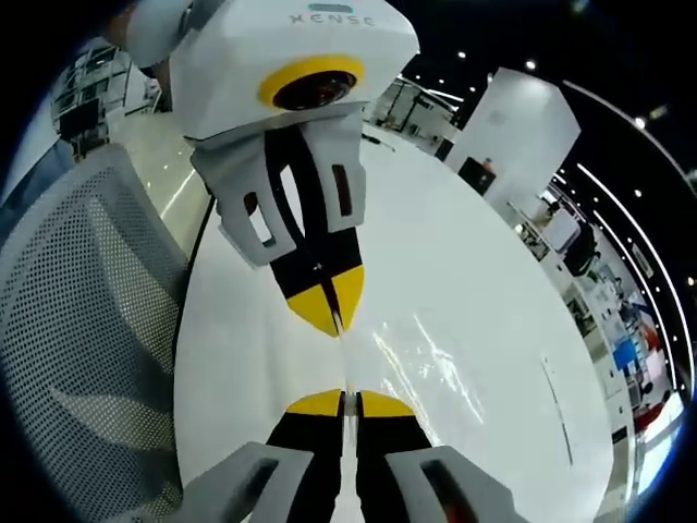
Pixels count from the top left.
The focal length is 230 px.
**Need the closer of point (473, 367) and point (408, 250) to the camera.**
point (473, 367)

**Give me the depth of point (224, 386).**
around 15.2 cm

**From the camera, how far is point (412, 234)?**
around 43.1 cm

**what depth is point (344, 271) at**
around 14.0 cm

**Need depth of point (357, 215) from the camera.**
around 12.2 cm

